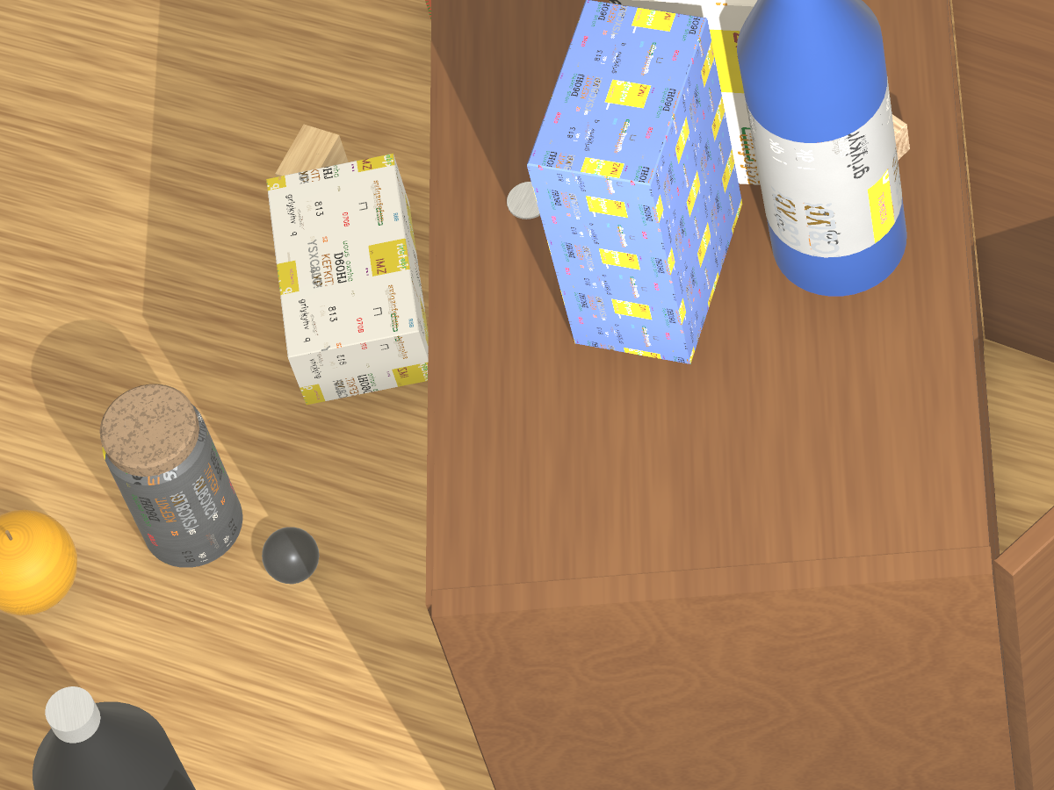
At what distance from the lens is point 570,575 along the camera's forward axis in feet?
6.785

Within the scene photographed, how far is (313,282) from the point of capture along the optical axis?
8.940 ft

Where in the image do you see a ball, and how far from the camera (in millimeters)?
(290, 555), 2645 millimeters

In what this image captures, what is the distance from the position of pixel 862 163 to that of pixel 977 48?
0.379 metres

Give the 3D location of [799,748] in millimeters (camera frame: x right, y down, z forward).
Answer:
(157, 204, 2206)

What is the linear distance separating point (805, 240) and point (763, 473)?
130 millimetres

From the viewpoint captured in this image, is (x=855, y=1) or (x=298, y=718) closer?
(x=855, y=1)

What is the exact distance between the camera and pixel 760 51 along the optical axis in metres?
1.974

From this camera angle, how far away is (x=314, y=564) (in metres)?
2.656

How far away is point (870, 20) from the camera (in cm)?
198.5

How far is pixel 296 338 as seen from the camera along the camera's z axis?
106.39 inches

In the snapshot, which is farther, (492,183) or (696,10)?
(492,183)

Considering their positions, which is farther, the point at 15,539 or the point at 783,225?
the point at 15,539

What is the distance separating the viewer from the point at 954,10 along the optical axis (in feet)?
7.755

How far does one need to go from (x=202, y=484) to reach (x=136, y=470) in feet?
0.184

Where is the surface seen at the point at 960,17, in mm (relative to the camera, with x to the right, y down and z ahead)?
(268, -233, 2368)

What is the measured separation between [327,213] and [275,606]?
29.3 cm

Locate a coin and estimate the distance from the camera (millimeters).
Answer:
(523, 201), 2198 millimeters

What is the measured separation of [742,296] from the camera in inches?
84.40
